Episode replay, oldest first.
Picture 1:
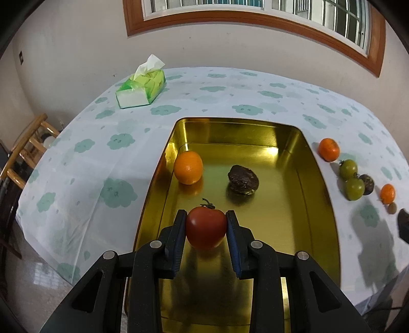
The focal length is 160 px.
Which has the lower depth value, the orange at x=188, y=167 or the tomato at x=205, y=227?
The tomato.

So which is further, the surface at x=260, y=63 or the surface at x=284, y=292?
The surface at x=260, y=63.

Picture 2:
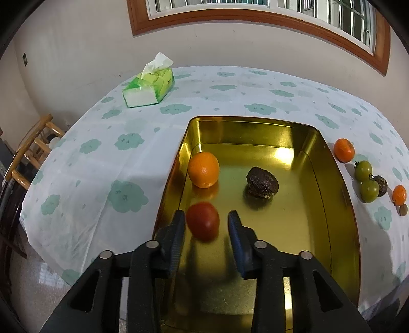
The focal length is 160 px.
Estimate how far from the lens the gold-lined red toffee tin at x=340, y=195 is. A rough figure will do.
118 mm.

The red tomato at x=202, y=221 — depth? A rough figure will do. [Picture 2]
130 mm.

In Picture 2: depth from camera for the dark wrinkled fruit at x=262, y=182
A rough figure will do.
150 mm.

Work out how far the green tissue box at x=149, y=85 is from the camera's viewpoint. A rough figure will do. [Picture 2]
296 mm.

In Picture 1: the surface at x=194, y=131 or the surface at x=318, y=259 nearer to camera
The surface at x=318, y=259.

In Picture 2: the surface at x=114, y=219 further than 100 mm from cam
Yes.

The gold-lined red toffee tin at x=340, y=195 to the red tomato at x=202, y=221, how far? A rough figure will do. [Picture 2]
145 mm.

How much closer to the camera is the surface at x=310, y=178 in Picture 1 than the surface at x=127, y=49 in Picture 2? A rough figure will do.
472 mm.

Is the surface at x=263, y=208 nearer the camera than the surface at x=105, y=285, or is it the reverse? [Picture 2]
The surface at x=105, y=285.

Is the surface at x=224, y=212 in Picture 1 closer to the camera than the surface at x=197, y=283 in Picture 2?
No.

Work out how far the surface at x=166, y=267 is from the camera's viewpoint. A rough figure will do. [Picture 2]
65 mm.

